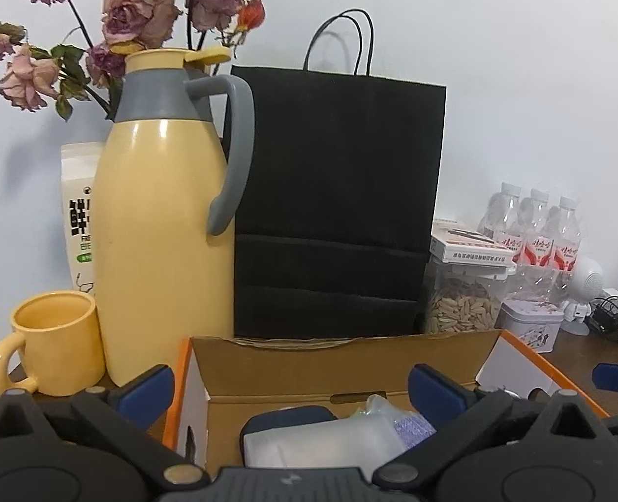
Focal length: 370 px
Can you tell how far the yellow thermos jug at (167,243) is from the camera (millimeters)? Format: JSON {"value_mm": 275}
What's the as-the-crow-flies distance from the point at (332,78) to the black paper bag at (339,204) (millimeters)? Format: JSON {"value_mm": 149}
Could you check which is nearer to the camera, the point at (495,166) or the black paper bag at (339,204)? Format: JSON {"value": "black paper bag at (339,204)"}
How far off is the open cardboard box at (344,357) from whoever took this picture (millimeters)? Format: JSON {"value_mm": 320}
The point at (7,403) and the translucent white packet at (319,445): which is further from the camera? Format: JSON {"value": "translucent white packet at (319,445)"}
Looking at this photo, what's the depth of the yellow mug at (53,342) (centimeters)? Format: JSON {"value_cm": 26.4}
